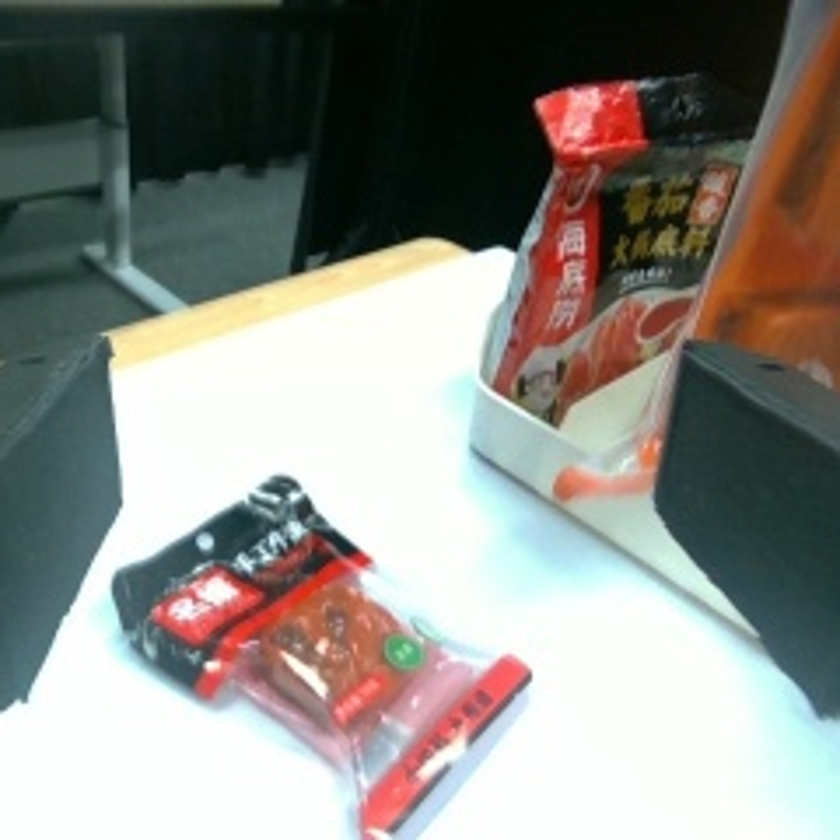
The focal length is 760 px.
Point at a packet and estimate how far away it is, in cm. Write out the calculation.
Position in the image: (264, 614)
Opposite edges: (184, 539), (467, 768)
Span in the image = sqrt((467 - 184)^2 + (768 - 539)^2) = 364 px
True span ≈ 15.6 cm
Distance = focal length * true span / span in the image = 760 * 15.6 / 364 = 32.6 cm
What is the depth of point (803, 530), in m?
0.083
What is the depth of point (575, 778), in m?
0.295
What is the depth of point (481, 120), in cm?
145.9
